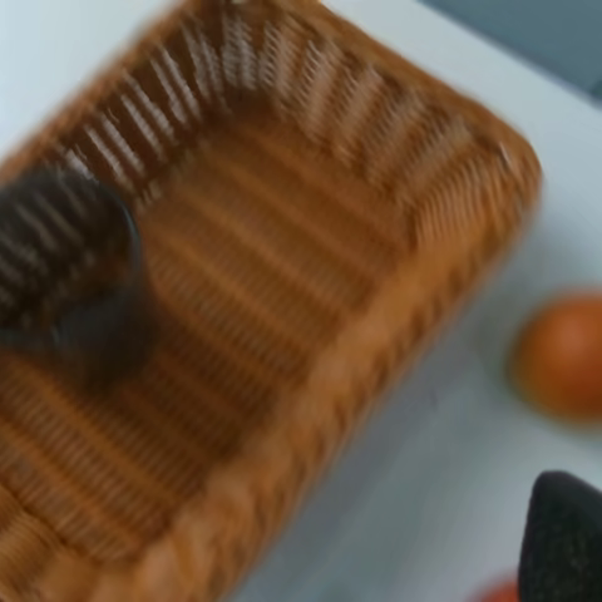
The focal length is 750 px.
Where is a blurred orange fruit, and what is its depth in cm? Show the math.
Position in the image: (563, 355)
Edges: (555, 300), (555, 414)
Span in the image = 414 − 300 = 114 px
Actual span ≈ 5.0 cm
Depth = focal length × actual span ÷ span in the image = 750 × 5.0 ÷ 114 = 32.9 cm
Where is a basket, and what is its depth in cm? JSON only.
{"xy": [389, 315], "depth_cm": 31.5}
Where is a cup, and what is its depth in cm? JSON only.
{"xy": [44, 257], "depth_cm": 36.8}
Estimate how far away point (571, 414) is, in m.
0.333
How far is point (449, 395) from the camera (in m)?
0.359
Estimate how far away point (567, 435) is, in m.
0.352
